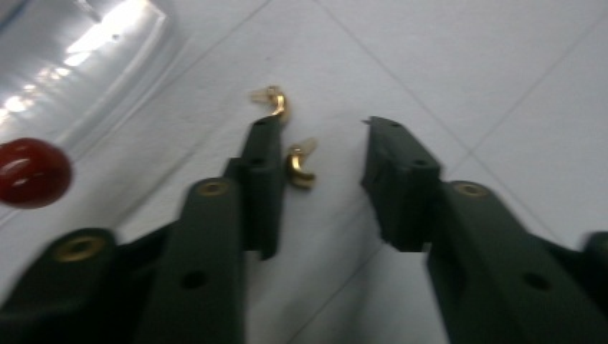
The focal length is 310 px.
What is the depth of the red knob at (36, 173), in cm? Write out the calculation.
True size: about 1.6 cm
Opposite edges: (36, 139), (36, 207)
Size in the image = 207 - 139 = 68 px
Depth = focal length * true size / size in the image = 310 * 1.6 / 68 = 7.3 cm
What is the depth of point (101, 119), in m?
0.108
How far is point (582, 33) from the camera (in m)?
0.121
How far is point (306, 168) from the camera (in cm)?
10.9
